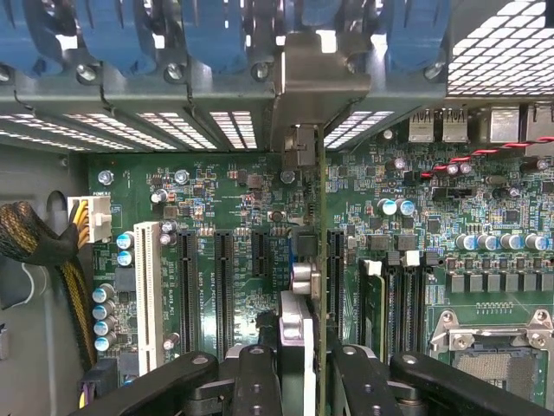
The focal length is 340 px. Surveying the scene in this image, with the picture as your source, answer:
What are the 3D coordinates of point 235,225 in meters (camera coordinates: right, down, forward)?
(-0.023, 0.007, 0.191)

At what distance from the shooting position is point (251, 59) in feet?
0.255

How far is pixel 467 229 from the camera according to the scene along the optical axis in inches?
7.63

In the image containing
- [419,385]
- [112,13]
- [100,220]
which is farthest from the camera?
[100,220]

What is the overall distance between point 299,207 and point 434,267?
0.280ft

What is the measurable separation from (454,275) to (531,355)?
69 millimetres

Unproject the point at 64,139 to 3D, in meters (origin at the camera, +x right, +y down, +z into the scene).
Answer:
(-0.084, -0.029, 0.134)

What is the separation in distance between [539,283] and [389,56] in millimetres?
188

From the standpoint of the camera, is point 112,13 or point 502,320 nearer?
point 112,13

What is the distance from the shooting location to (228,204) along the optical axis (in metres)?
0.190

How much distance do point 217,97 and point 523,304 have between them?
21.2 cm

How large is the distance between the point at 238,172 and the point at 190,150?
2.8 centimetres

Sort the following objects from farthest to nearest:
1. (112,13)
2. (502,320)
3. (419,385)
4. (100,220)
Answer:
(502,320)
(100,220)
(419,385)
(112,13)

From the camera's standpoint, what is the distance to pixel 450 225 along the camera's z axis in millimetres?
194

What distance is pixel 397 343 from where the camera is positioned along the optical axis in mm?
195

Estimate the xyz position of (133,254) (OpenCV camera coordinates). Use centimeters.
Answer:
(-7.8, 2.3, 18.5)

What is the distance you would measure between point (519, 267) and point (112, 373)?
0.787ft

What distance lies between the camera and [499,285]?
0.625 ft

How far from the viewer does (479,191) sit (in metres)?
0.193

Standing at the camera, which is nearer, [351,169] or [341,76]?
[341,76]

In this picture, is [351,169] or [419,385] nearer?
[419,385]

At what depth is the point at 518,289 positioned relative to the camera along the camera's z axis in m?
0.192

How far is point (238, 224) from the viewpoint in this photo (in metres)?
0.190
